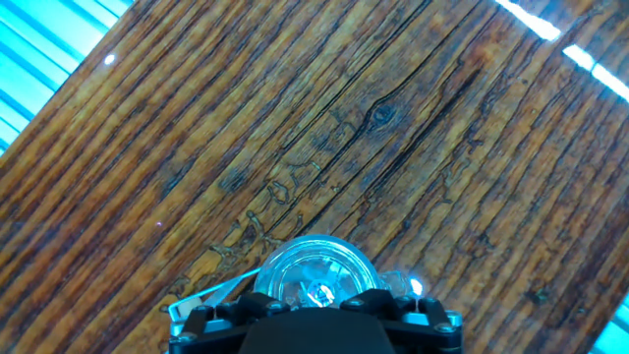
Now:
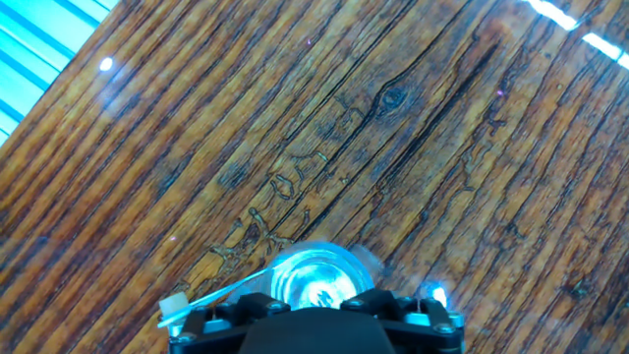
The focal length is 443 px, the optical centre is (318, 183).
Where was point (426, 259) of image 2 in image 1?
[406, 263]
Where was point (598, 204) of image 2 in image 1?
[561, 219]
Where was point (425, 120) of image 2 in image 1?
[411, 136]
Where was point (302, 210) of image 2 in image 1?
[295, 215]
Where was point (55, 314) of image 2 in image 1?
[63, 302]
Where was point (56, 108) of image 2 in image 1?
[66, 109]
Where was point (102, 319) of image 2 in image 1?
[107, 308]
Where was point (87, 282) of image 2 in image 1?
[94, 274]
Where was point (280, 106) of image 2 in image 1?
[279, 117]
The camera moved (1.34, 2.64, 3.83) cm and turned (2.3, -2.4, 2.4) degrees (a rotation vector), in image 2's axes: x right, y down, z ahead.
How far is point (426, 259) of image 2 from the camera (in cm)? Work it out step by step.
Match in image 1: (406, 263)
Lens distortion: small
With the camera's turn undone = (406, 263) rotated by (-2.3, 2.4, -2.4) degrees = (430, 278)
Shift in y = 278 - 259 = 19 px
Pixels from centre = 278 - 183 = 95 px
Depth = (focal length * move down - pixels from centre * move ahead) / shift = (443 * 2.64 - 95 * 3.83) / 19 = (1169.52 - 363.85) / 19 = 805.67 / 19 = 42.4 cm
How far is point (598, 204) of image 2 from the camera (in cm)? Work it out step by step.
Match in image 1: (561, 219)
Lens distortion: small
With the camera's turn undone = (561, 219) rotated by (-2.3, 2.4, -2.4) degrees = (588, 227)
Shift in y = 227 - 204 = 23 px
Pixels from centre = 227 - 183 = 44 px
Depth = (focal length * move down - pixels from centre * move ahead) / shift = (443 * 2.64 - 44 * 3.83) / 23 = (1169.52 - 168.52) / 23 = 1001 / 23 = 43.5 cm
